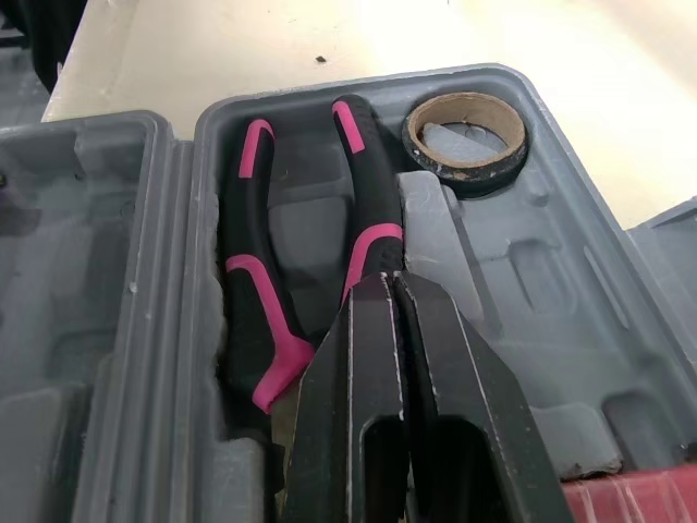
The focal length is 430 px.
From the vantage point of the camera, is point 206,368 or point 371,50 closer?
point 206,368

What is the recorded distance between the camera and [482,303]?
0.381ft

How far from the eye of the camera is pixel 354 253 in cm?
11.3

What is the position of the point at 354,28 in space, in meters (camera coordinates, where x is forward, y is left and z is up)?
(0.209, -0.002, 0.115)

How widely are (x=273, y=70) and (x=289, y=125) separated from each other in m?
0.058

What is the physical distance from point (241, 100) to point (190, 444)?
109 mm

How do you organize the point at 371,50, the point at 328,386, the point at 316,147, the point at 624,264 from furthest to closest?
the point at 371,50, the point at 316,147, the point at 624,264, the point at 328,386

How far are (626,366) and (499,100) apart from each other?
9.2 centimetres

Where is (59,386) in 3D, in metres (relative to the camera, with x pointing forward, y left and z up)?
(0.106, 0.073, -0.031)

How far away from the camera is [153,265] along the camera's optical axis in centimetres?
11.6

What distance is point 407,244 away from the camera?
0.120 meters

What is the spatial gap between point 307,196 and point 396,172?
0.098 ft

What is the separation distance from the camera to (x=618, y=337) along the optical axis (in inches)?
4.19

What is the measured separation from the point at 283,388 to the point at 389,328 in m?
0.040

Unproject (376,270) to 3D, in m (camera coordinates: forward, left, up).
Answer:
(0.107, -0.007, -0.002)

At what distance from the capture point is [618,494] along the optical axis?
8.2 cm

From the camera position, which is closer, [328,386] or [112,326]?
[328,386]

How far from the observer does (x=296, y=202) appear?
13.6 cm

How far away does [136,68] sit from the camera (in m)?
0.198

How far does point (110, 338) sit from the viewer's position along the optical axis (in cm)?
11.3

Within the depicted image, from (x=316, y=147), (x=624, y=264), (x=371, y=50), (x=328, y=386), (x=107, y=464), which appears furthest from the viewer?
(x=371, y=50)

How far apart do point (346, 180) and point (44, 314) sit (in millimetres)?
97

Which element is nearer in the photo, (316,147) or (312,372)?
(312,372)
